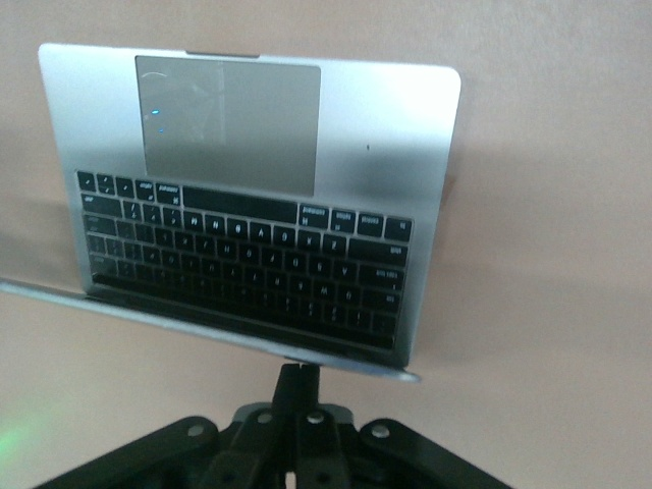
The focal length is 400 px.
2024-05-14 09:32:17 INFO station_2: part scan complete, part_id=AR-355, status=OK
Query: Pixel (238,215) and pixel (118,393): which one is nearer to the camera?
Result: Pixel (238,215).
Query: If you stretched a string from pixel (102,336) straight to the keyboard near (246,265), how long would it be, in cm? Say it as you would aloud.
Result: Twenty centimetres.
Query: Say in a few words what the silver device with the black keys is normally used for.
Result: Computing, such as typing and browsing
Query: Tell me how far into the scene pixel (313,339) sits, measured from the camera. Measure in cm. Say it as you would aloud.
Result: Thirty-one centimetres.
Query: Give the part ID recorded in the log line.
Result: AR-355
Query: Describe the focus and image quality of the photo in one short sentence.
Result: The photo is somewhat soft and grainy, with a hazy look.
Query: camera to pixel (71,65) longer than camera to pixel (634,48)? Return a boolean.
Result: True
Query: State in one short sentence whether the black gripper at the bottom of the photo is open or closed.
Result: The gripper looks open, with its two black arms spread apart.
